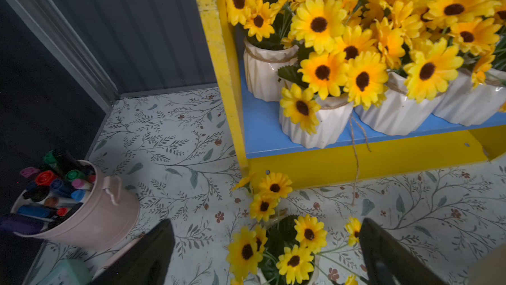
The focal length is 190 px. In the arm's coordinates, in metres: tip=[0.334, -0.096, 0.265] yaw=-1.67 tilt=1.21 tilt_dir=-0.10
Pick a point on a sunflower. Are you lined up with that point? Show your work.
Sunflower: at (294, 265)
Spot straight below the gripper: (267, 272)
Offset right in the image ~ 0.029 m
Offset up in the image ~ 0.002 m
Image right, in the arm's axes = (cos(yaw), sin(yaw)) = (cos(-1.67), sin(-1.67)) = (-0.099, -0.995)
Image up, in the arm's axes = (-sin(yaw), cos(yaw)) = (0.995, -0.099)
Move = offset right * image right + offset up * image up = 0.029 * (-0.099, -0.995) + 0.002 * (0.995, -0.099) = (-0.001, -0.029) m
Target = tip + move = (0.334, -0.096) + (-0.001, -0.029) = (0.333, -0.125) m
Distance to move = sqrt((-0.001)**2 + (-0.029)**2) = 0.029 m
Lined up (within 0.02 m)? 0.029 >= 0.02, so no
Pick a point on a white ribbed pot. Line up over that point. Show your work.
White ribbed pot: at (263, 61)
Spot straight below the gripper: (267, 272)
Offset right in the image ~ -0.003 m
Offset up in the image ~ 0.199 m
Image right, in the arm's axes = (cos(yaw), sin(yaw)) = (cos(-1.67), sin(-1.67)) = (-0.099, -0.995)
Image up, in the arm's axes = (-sin(yaw), cos(yaw)) = (0.995, -0.099)
Move = offset right * image right + offset up * image up = -0.003 * (-0.099, -0.995) + 0.199 * (0.995, -0.099) = (0.198, -0.017) m
Target = tip + move = (0.334, -0.096) + (0.198, -0.017) = (0.532, -0.113) m
Distance to move = sqrt(0.198**2 + (-0.017)**2) = 0.199 m
Lined up to begin with (within 0.02 m)? 0.199 >= 0.02, so no
